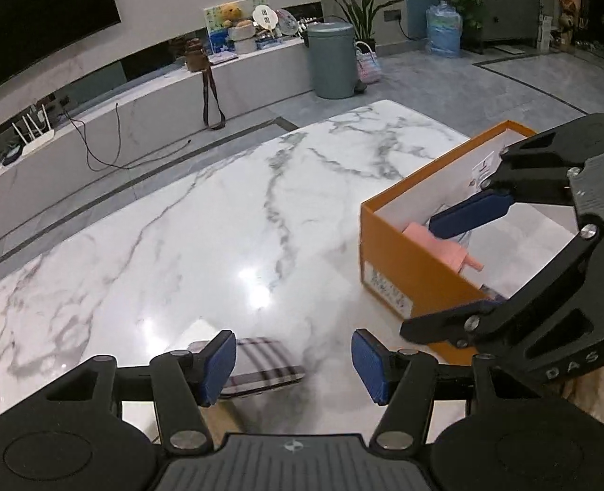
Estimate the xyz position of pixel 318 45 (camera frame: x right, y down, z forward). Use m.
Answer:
(0.091, -1.021, 1.587)

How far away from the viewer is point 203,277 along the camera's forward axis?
431mm

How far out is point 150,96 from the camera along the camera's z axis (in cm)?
145.6

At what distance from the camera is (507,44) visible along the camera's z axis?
254.3cm

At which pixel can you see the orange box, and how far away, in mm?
(409, 249), 274 mm

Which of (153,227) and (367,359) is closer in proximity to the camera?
(367,359)

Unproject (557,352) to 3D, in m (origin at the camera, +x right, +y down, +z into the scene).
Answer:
(0.084, 0.034, 0.089)

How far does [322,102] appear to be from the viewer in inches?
69.78

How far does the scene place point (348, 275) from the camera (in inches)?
15.86

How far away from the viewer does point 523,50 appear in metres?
2.466

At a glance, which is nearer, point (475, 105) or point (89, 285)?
point (89, 285)

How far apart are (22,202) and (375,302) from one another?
177.6cm

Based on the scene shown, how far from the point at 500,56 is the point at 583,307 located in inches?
123.48

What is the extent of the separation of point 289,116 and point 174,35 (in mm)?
783

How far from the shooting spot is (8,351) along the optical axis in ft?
1.215

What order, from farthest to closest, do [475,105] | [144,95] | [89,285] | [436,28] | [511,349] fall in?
1. [436,28]
2. [475,105]
3. [144,95]
4. [89,285]
5. [511,349]

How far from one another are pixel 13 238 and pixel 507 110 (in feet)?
8.663

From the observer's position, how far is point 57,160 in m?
1.349
